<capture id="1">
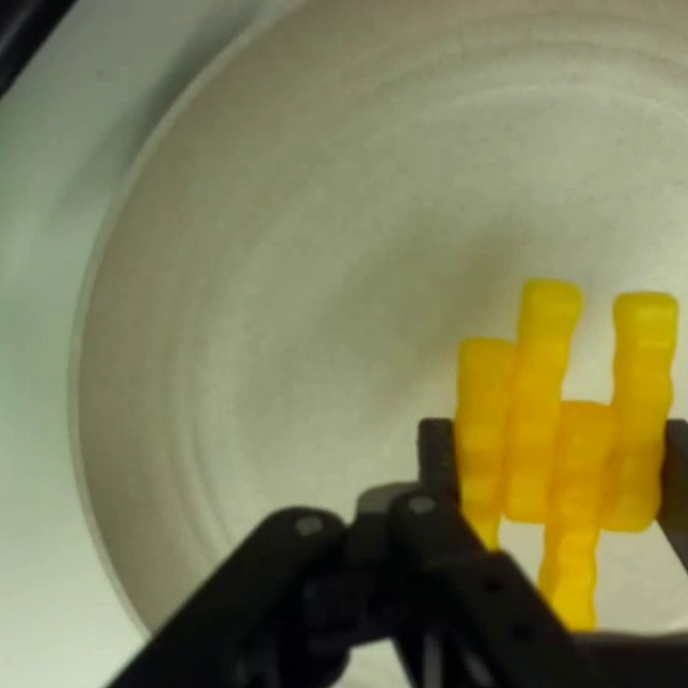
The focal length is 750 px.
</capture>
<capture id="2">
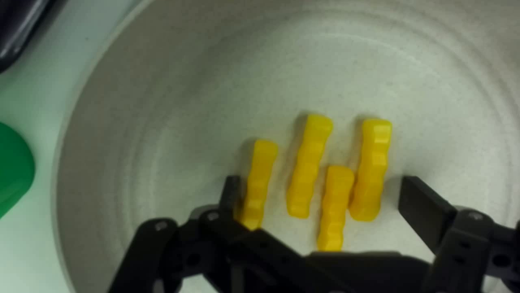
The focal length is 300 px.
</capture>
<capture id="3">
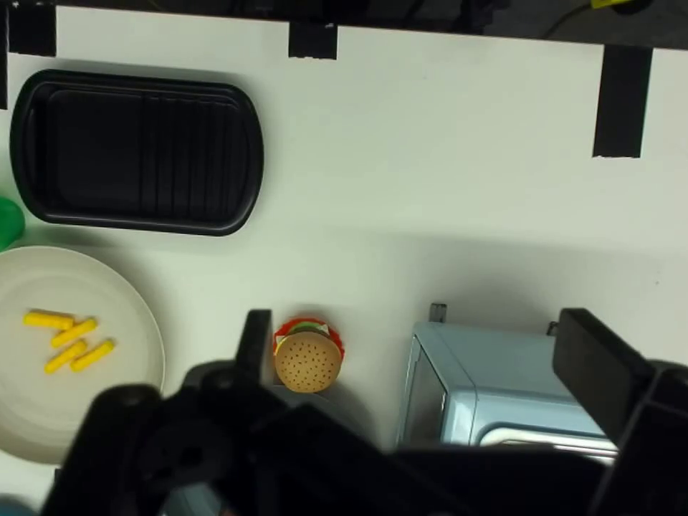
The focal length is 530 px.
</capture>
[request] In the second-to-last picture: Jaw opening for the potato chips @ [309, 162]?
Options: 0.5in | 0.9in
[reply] 0.5in
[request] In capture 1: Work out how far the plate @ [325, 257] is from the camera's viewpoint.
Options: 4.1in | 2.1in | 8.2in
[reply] 8.2in
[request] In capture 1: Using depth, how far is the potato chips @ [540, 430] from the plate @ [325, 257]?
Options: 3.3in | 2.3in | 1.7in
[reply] 3.3in
